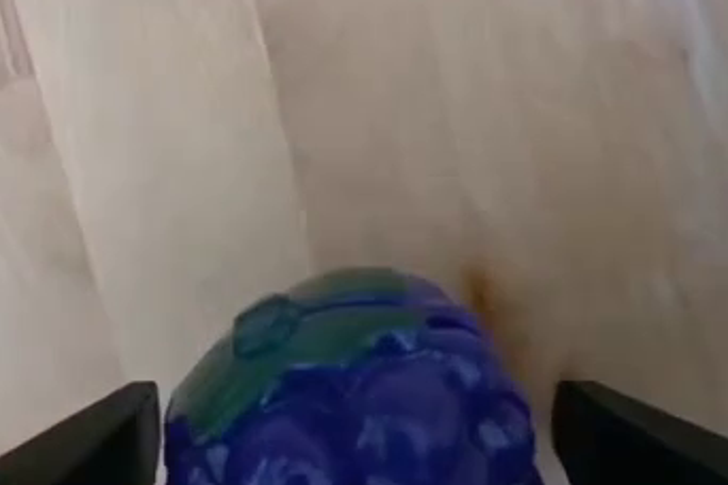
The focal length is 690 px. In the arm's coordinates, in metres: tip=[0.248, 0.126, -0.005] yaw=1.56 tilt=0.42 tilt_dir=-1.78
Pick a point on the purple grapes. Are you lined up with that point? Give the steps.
Purple grapes: at (354, 462)
Where the gripper would land: (358, 408)
Error right in the image ≈ 0.009 m
Error up in the image ≈ 0.008 m, ignoring height (the point only appears below the landing spot because of the viewpoint)
Image right, in the arm's axes = (cos(yaw), sin(yaw)) = (cos(1.56), sin(1.56)) = (0.011, 1.000)
Image up, in the arm's axes = (-sin(yaw), cos(yaw)) = (-1.000, 0.011)
Move = error right · image right + error up · image up = 0.009 · (0.011, 1.000) + 0.008 · (-1.000, 0.011) = (-0.008, 0.009) m
New position = tip + move = (0.248, 0.126) + (-0.008, 0.009) = (0.240, 0.135) m
Length of the move = √((-0.008)² + 0.009²) = 0.012 m
Lined up (within 0.02 m)? 0.012 < 0.02, so yes
